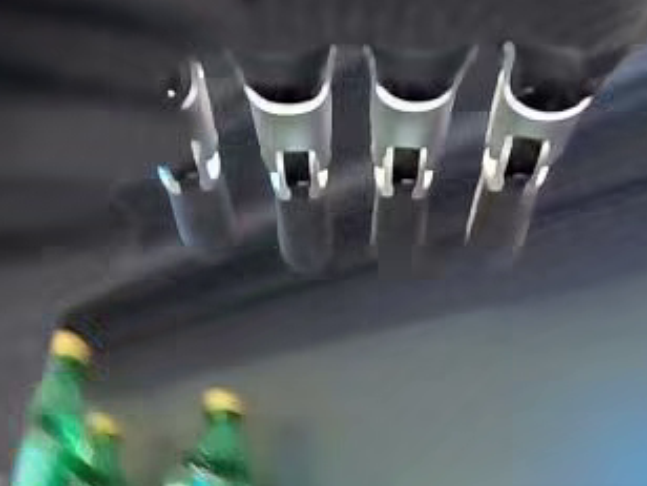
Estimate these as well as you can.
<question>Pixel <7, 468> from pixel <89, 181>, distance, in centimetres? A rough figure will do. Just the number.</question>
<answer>4</answer>
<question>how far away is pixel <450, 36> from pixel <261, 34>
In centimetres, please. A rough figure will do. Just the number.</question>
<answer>2</answer>
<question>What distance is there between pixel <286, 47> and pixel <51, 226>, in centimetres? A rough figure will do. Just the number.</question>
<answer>3</answer>
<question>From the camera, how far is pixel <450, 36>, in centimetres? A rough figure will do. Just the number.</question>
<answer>8</answer>
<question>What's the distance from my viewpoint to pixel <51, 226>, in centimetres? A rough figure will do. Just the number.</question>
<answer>6</answer>
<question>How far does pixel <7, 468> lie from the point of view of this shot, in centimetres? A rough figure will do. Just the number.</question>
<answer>8</answer>
